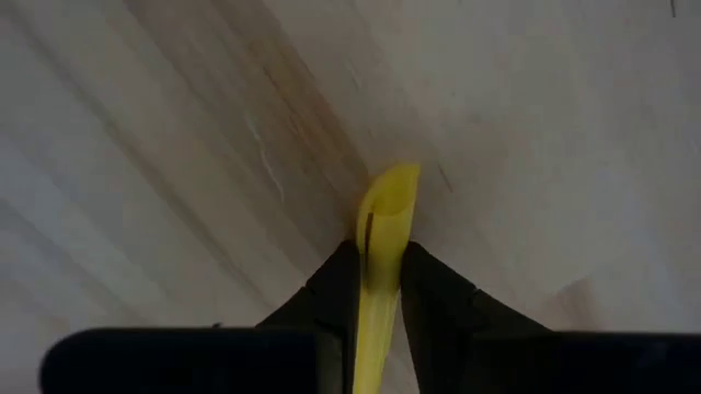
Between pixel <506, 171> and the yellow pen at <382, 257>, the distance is 4.5 centimetres.
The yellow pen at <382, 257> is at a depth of 10.0 centimetres.
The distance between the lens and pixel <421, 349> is 8.3 centimetres.
